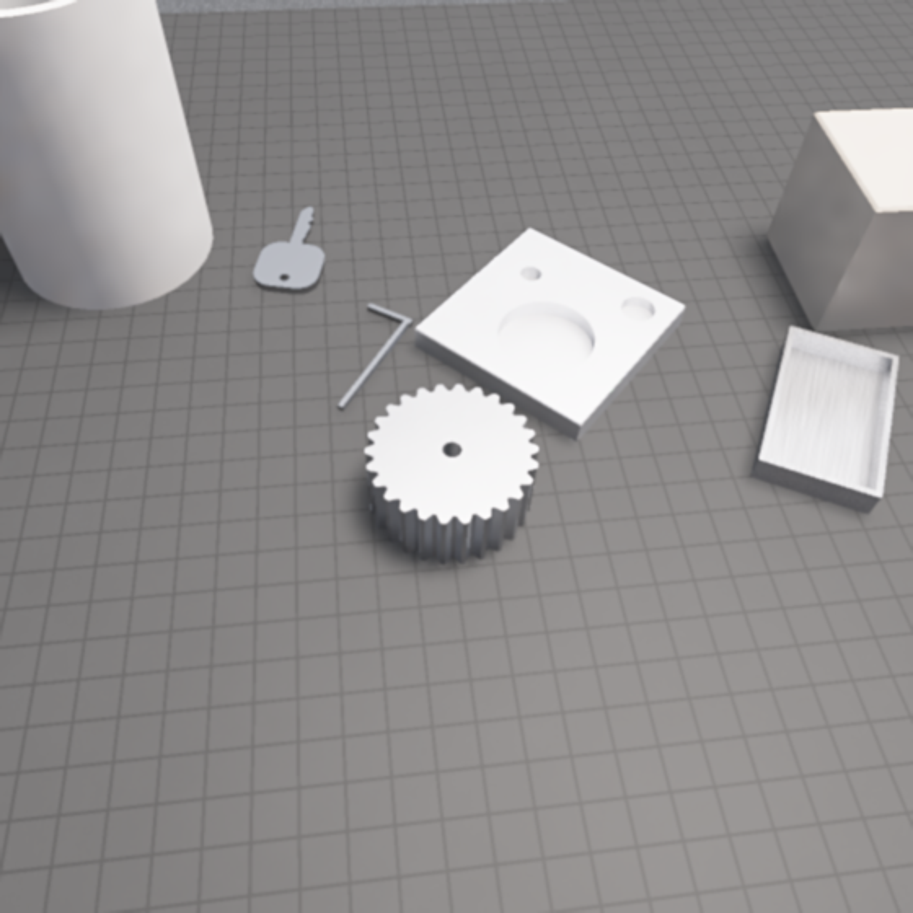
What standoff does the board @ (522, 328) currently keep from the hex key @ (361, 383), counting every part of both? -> 6 mm
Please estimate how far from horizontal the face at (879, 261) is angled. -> 90°
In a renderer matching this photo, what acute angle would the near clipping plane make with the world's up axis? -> 53°
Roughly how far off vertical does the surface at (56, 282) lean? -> 0°
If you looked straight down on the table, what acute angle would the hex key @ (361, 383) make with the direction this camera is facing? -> 25°
